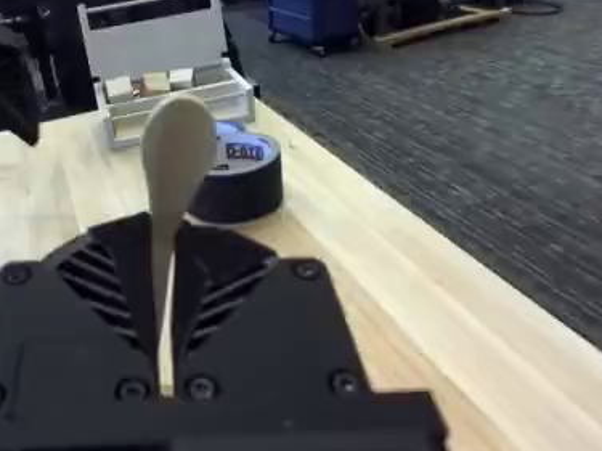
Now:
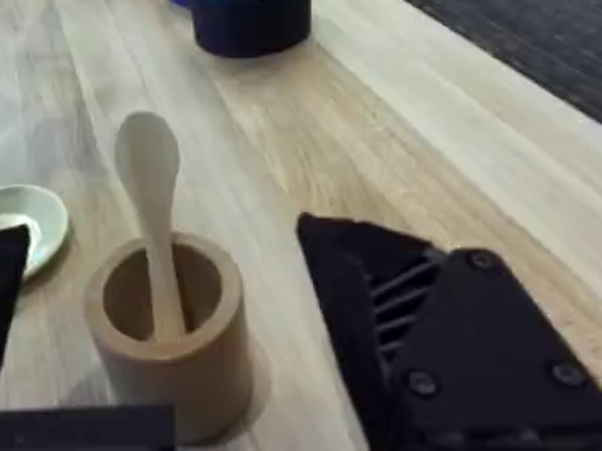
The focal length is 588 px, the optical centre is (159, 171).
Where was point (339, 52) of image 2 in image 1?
[306, 221]
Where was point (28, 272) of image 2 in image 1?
hidden
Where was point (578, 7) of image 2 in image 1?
[549, 160]
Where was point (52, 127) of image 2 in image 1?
hidden
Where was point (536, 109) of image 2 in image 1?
[470, 277]
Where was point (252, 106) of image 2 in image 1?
hidden
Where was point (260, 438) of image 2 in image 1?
out of view
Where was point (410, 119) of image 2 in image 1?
[364, 284]
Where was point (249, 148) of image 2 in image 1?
hidden
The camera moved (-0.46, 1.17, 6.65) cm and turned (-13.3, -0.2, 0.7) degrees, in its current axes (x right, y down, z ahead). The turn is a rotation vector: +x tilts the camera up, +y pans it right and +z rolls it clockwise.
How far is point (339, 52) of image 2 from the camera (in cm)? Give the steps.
Same point in image 1: (306, 221)
Lens distortion: small
With the camera's turn undone = (306, 221) rotated by (13.3, 0.2, -0.7) degrees = (309, 82)
Shift in x = 309 − 339 = -30 px
Pixels from centre = 309 − 159 = 150 px
Depth = (focal length × move right − pixels from centre × move ahead) / shift = (588 × (-0.46) − 150 × 6.65) / (-30) = (-270.48 − 997.5) / (-30) = -1267.98 / (-30) = 42.3 cm
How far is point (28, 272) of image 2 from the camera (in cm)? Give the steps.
Same point in image 1: hidden, so can't triangulate
Depth ≈ 29.3 cm
